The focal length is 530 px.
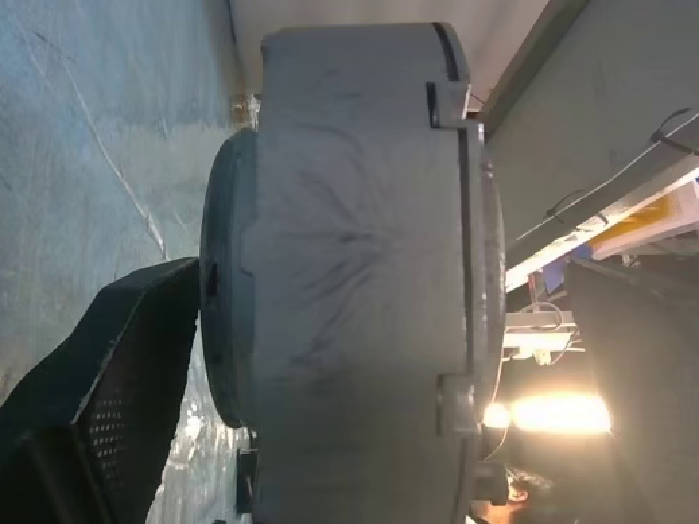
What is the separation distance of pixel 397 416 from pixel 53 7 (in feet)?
0.549

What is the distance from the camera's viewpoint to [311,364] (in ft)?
0.212

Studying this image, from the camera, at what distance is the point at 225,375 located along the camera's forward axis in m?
0.075

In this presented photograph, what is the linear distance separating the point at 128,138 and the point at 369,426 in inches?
8.47

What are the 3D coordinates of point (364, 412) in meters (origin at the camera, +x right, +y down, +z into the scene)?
(0.002, 0.019, 0.066)

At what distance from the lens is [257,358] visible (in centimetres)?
6.4

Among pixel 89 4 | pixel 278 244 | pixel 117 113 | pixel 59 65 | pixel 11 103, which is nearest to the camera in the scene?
pixel 278 244

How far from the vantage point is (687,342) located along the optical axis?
0.073 metres

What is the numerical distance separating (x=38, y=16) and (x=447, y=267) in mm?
151

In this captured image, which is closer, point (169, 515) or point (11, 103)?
point (11, 103)

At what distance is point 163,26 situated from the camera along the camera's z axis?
12.39 inches

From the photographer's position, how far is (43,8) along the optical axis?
152 millimetres

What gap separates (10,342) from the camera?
130 millimetres

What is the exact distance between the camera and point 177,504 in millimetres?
322

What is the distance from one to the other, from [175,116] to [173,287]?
29.1cm

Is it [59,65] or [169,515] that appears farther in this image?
[169,515]

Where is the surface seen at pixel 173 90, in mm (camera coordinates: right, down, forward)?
(-115, -111, 337)

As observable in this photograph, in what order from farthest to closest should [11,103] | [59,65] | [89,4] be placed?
[89,4] > [59,65] > [11,103]

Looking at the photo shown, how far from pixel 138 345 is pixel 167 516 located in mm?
273

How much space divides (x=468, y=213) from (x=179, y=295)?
0.051 meters

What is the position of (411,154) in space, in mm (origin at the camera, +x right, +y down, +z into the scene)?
(8, -14, 68)

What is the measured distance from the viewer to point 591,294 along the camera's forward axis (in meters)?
0.097
